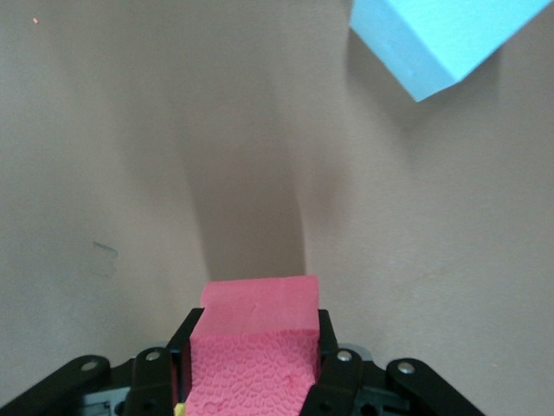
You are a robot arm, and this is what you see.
the red block at column 258, row 347 depth: 12.9 cm
the surface at column 69, row 400 depth from viewpoint: 9.3 cm
straight-line distance the surface at column 18, row 342 to the red block at column 258, row 347: 25.4 cm
nearer to lens (the surface at column 119, row 50 / the surface at column 18, row 342): the surface at column 119, row 50
the surface at column 416, row 38-to-surface at column 224, row 126 depth gap: 7.9 cm
the surface at column 68, row 244 depth from viewpoint: 24.6 cm
